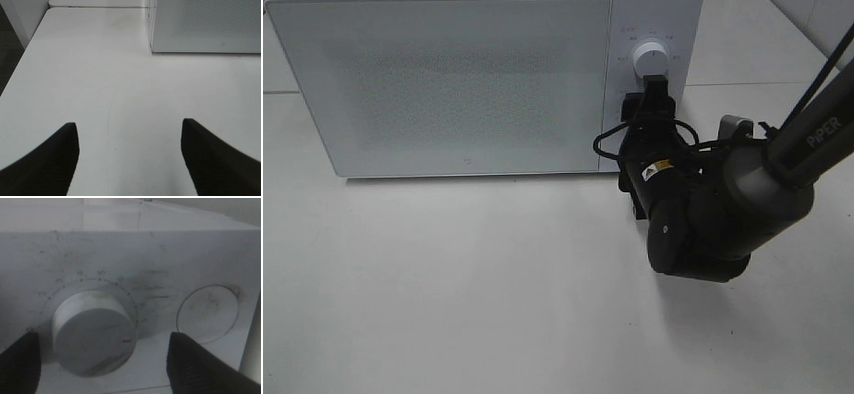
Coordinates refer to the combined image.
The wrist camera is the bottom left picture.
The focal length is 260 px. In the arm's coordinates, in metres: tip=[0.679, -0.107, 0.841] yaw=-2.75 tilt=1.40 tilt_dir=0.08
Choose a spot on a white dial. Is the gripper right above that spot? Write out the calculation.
White dial: pixel (93, 332)
Where the gripper would land: (102, 352)
Error right in the image ≈ 0.009 m, after correcting for the viewing angle (in raw pixels, the point is left of the landing spot)
Error up in the image ≈ 0.012 m
Image right, in the arm's axes = (cos(yaw), sin(yaw)) = (cos(-2.75), sin(-2.75)) = (-0.924, -0.382)
Image up, in the arm's axes = (-sin(yaw), cos(yaw)) = (0.382, -0.924)
Move = error right × image right + error up × image up = 0.009 × (-0.924, -0.382) + 0.012 × (0.382, -0.924) = (-0.004, -0.015) m
Goal = tip + move = (0.679, -0.107) + (-0.004, -0.015) = (0.675, -0.122) m
Length of the move = √((-0.004)² + (-0.015)²) = 0.016 m
Lined up (within 0.02 m)? 0.016 < 0.02, so yes
